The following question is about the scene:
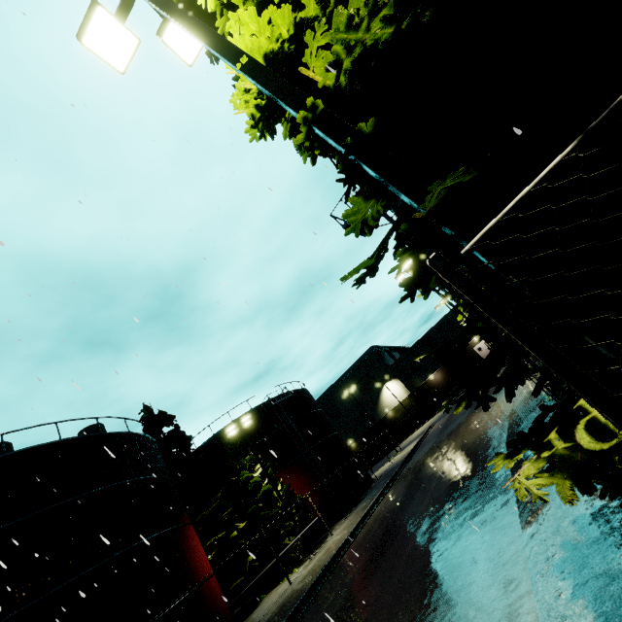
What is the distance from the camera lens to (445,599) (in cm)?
590

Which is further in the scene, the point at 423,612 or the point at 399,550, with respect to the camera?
the point at 399,550

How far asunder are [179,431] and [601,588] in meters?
28.4

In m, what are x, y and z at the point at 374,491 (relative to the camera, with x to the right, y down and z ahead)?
(5.31, 15.04, 25.95)

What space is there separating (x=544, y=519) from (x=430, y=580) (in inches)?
119

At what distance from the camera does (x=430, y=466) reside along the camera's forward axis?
18.1 metres

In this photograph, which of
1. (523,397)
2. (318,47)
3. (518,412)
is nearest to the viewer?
(318,47)

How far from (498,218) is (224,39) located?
391cm

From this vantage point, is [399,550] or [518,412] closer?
[399,550]

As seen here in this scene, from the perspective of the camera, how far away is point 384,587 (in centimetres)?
837

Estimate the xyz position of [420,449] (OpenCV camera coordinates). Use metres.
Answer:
(10.04, 12.71, 28.55)

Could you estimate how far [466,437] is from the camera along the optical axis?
57.7ft

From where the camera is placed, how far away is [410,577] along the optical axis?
773 centimetres

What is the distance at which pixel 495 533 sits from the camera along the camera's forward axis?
6648mm

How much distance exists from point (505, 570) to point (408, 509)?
9.07 metres

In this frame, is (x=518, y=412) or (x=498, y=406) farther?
(x=498, y=406)

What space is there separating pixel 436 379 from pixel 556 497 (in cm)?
5528

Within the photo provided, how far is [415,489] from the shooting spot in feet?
52.0

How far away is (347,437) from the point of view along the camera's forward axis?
60312mm

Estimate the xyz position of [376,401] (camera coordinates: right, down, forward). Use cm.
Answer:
(1229, 1702, 5825)

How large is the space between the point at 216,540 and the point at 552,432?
86.3 ft

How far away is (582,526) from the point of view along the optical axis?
475cm

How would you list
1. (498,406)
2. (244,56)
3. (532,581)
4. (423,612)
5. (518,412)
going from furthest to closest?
(498,406)
(518,412)
(423,612)
(532,581)
(244,56)
